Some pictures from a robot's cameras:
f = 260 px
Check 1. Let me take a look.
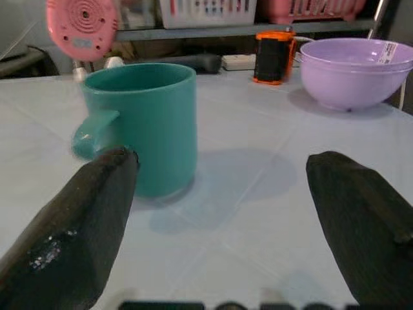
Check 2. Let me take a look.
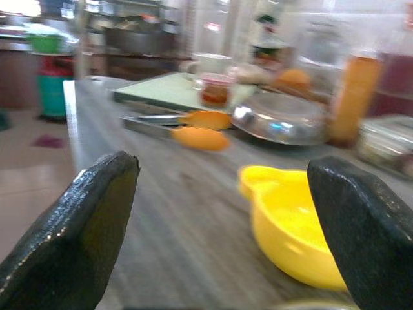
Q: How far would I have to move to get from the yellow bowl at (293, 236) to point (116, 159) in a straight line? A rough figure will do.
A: 13 cm
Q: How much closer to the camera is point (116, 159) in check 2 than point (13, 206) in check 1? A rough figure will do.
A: 13 cm
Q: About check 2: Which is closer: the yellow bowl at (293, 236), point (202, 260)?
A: the yellow bowl at (293, 236)
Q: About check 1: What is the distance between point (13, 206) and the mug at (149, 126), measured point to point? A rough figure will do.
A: 14 cm
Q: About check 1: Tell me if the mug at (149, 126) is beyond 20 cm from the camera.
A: nope
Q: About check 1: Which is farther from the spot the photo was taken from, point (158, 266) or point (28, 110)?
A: point (28, 110)
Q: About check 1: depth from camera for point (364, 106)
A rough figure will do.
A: 36 cm
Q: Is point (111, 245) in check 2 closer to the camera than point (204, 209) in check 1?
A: yep
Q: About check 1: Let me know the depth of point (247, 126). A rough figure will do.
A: 34 cm
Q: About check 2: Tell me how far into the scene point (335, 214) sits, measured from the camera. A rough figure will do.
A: 8 cm
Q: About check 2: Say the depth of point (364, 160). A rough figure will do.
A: 43 cm
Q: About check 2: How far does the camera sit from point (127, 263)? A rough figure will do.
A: 20 cm
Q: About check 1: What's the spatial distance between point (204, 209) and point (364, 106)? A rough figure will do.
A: 29 cm
